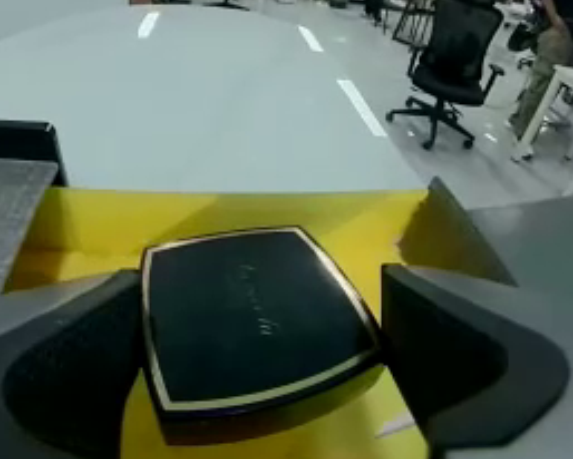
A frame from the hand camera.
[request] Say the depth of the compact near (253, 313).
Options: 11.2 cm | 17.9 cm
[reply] 11.2 cm
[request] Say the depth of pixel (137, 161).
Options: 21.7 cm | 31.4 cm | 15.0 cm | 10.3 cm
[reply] 21.7 cm
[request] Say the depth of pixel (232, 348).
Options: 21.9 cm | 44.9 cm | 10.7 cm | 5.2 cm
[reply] 10.7 cm
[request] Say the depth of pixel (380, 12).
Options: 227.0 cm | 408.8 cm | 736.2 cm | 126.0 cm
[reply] 408.8 cm
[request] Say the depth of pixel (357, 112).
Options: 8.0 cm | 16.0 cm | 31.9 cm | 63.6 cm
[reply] 31.9 cm
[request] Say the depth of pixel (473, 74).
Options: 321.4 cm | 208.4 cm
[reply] 208.4 cm
